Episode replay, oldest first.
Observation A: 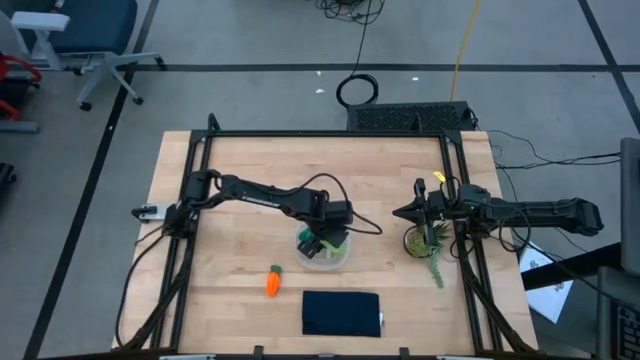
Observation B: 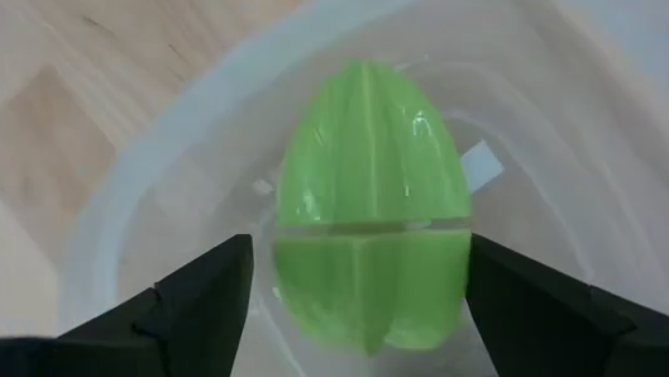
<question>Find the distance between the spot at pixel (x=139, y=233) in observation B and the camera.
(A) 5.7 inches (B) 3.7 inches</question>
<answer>(A)</answer>
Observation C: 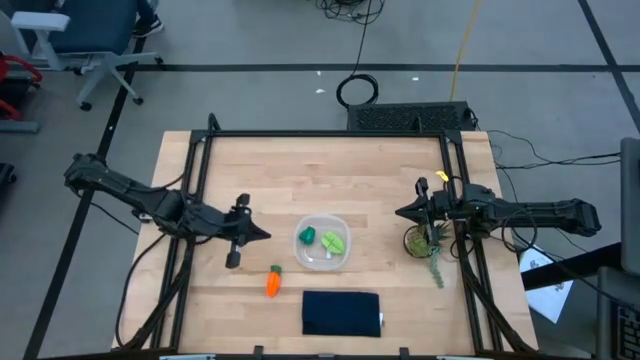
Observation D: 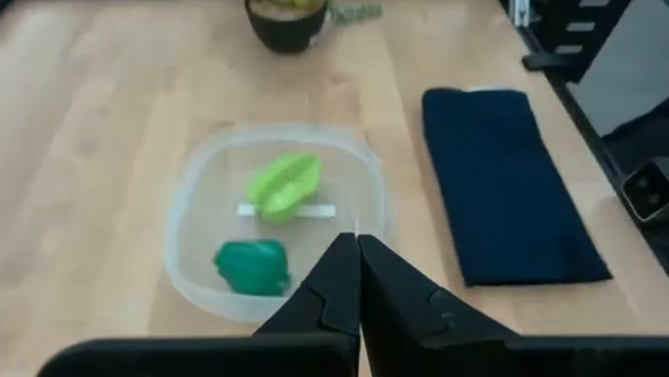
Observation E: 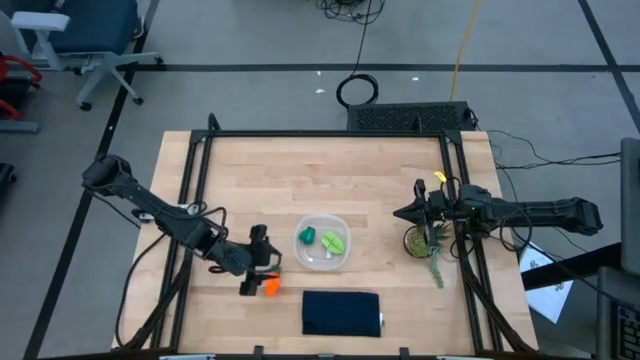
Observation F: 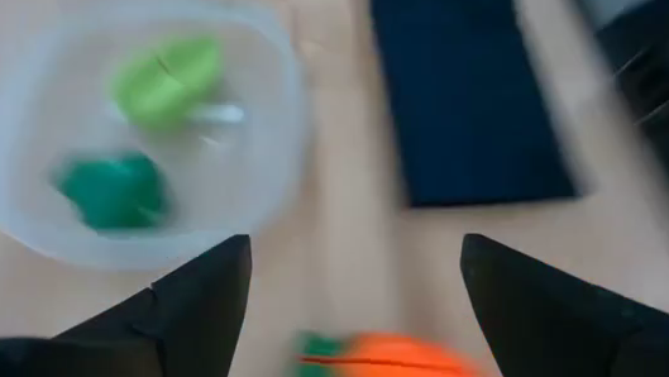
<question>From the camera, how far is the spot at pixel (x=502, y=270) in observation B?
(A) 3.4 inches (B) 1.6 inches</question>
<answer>(A)</answer>
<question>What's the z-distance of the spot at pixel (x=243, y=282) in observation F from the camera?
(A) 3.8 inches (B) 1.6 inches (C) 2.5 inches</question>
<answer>(A)</answer>
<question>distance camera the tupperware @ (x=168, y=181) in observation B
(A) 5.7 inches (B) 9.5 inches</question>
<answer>(A)</answer>
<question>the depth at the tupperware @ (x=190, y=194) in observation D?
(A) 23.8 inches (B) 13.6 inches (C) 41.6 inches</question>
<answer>(B)</answer>
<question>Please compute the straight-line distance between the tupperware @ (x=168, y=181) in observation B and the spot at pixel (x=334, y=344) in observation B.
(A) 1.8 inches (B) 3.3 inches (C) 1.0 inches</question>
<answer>(B)</answer>
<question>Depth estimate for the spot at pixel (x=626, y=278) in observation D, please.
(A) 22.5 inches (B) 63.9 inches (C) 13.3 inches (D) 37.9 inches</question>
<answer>(C)</answer>
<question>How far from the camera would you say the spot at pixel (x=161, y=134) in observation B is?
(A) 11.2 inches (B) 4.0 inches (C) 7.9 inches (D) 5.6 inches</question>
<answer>(D)</answer>
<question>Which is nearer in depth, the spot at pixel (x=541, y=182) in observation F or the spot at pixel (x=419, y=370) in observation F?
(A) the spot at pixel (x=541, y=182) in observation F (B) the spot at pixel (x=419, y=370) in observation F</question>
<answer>(B)</answer>
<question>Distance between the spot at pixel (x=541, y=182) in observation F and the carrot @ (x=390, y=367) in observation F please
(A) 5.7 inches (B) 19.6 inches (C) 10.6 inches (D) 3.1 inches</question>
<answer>(A)</answer>
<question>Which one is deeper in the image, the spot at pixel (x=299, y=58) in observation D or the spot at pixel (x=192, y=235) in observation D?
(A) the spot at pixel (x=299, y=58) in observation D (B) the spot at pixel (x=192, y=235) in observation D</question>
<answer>(A)</answer>
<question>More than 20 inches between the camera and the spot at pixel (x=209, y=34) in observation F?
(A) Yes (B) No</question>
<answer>(B)</answer>
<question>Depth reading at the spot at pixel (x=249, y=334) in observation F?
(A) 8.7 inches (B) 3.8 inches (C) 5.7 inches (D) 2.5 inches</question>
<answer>(A)</answer>
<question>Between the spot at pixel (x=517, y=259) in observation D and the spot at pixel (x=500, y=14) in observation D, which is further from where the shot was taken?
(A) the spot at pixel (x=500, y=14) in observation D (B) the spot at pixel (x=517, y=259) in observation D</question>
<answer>(A)</answer>
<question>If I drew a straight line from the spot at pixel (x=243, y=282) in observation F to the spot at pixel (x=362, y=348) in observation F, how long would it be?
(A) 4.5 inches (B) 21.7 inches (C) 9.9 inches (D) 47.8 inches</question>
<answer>(A)</answer>
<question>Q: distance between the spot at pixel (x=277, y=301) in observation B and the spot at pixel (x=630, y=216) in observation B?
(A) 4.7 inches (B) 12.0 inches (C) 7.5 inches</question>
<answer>(A)</answer>
